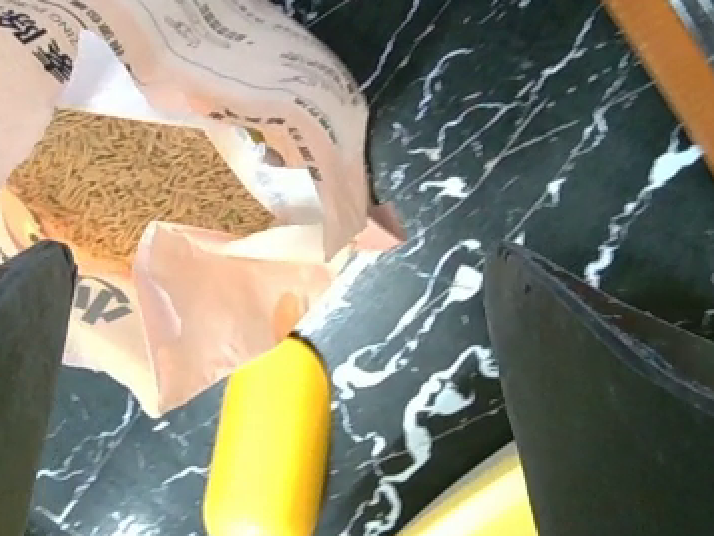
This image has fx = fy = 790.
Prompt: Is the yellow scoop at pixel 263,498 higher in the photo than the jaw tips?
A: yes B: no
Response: B

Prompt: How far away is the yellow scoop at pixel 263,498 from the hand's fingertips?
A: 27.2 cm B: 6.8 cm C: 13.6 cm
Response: A

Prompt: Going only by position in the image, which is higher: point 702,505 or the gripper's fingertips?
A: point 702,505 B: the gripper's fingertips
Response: B

